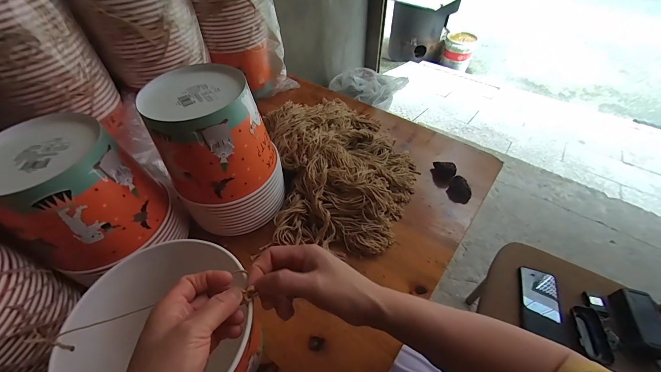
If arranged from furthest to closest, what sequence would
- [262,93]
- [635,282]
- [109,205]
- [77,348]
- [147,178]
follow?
[635,282]
[262,93]
[147,178]
[109,205]
[77,348]

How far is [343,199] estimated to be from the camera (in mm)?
438

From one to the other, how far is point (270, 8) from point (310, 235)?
47.7cm

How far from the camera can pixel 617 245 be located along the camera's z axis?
108.7cm

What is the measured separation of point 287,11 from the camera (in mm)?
1022

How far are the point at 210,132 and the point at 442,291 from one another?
103.5 centimetres

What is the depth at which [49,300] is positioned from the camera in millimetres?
331

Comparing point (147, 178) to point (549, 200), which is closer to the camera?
point (147, 178)

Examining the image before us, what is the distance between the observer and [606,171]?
1.504m

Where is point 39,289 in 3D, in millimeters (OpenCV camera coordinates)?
(-333, 118, 321)

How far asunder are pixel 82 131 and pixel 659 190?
2.160 meters

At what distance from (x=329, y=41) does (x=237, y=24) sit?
0.822 meters

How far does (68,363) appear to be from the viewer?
239 mm

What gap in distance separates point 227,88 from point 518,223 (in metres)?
1.282

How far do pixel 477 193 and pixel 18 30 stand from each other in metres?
0.666

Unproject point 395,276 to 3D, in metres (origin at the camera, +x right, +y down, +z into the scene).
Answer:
(0.093, 0.130, 0.405)

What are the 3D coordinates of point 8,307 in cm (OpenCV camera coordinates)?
(-32.3, 12.2, 28.1)

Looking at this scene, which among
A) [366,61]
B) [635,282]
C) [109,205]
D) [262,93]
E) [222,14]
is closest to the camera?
[109,205]

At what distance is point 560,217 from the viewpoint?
46.27 inches

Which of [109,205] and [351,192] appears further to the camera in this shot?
[351,192]

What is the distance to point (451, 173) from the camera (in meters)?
0.503

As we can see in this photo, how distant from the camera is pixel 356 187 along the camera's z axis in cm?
43.7

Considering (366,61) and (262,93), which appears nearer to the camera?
(262,93)
